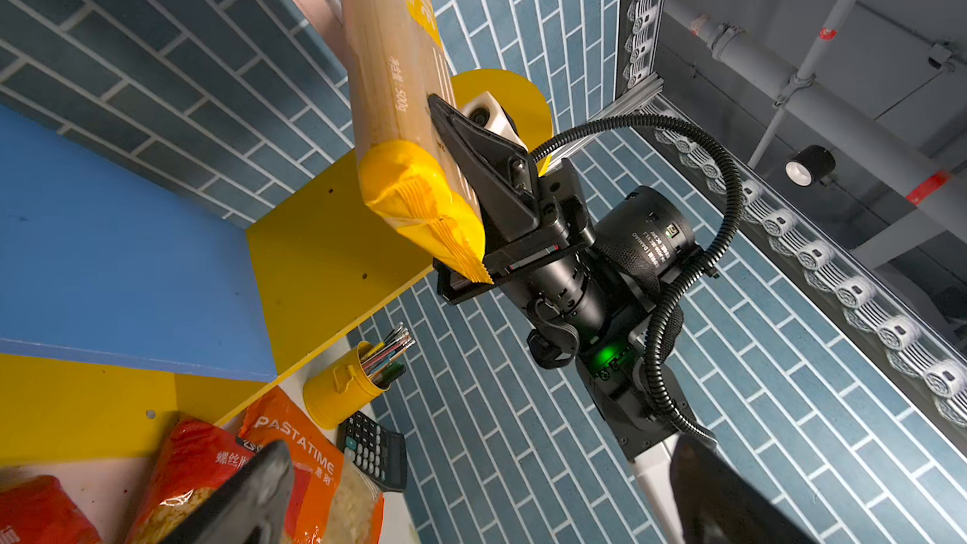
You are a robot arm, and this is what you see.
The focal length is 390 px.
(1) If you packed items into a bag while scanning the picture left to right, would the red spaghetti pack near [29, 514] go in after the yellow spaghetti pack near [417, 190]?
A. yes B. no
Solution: B
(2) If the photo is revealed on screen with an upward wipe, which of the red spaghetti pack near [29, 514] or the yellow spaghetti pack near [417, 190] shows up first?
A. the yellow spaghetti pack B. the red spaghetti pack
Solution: B
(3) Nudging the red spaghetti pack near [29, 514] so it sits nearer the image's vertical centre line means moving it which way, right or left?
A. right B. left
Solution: A
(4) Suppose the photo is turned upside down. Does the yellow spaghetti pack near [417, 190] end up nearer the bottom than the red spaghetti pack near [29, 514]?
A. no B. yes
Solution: B
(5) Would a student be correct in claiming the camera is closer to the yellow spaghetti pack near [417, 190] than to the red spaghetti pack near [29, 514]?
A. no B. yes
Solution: B
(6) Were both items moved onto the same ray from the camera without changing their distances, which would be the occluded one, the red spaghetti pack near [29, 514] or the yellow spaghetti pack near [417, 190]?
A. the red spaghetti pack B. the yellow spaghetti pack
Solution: A
